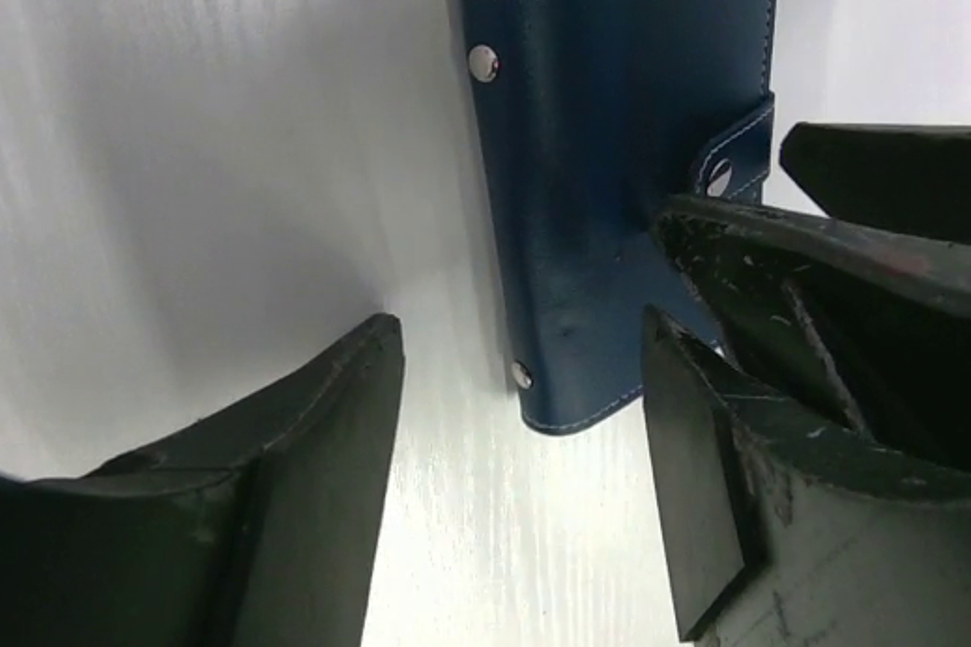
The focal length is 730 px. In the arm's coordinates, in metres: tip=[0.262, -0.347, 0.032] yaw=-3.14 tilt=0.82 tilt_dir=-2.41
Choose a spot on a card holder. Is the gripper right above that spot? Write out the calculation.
Card holder: at (622, 42)
Spot straight below the gripper: (468, 299)
Offset right in the image: about 0.023 m
Offset up in the image: about 0.056 m
Image right, in the arm's axes = (cos(yaw), sin(yaw)) = (cos(-3.14), sin(-3.14)) = (-1.000, -0.002)
Image up, in the arm's axes = (-sin(yaw), cos(yaw)) = (0.002, -1.000)
Move = offset right * image right + offset up * image up = 0.023 * (-1.000, -0.002) + 0.056 * (0.002, -1.000) = (-0.023, -0.056) m
Target = tip + move = (0.262, -0.347) + (-0.023, -0.056) = (0.239, -0.403) m
Distance to move = sqrt((-0.023)^2 + (-0.056)^2) = 0.061 m
Lined up (within 0.02 m)? 0.061 >= 0.02, so no
